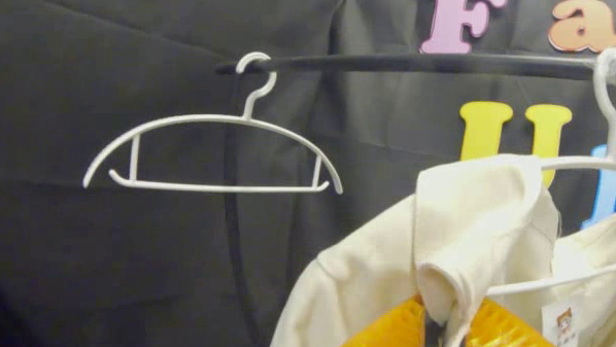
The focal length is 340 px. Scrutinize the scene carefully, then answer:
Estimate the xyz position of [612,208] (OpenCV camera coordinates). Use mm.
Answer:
(806, 152, 616)

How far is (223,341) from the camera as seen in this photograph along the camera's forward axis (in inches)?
36.92

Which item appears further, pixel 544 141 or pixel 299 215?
pixel 299 215

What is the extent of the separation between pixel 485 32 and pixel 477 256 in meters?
1.09

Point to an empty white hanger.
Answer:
(215, 147)

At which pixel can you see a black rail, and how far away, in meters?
[504, 63], 0.219 meters

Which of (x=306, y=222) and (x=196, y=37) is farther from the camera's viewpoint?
(x=306, y=222)

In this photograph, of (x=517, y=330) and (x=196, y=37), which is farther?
(x=196, y=37)

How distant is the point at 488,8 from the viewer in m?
0.88

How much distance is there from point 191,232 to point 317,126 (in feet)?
1.98

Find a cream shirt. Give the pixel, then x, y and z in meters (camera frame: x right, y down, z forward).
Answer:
[360, 266], at (0.024, 0.056, 0.170)

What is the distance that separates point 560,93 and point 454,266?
946 mm

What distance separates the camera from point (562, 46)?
0.72 meters

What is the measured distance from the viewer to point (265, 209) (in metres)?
1.11

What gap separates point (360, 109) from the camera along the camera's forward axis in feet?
3.57

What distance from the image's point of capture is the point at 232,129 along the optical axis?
1.572 feet

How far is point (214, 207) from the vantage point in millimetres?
956

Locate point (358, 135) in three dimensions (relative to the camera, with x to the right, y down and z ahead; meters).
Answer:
(0.171, -0.145, 1.092)

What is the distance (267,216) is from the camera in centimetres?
112.0

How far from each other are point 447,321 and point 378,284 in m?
0.05
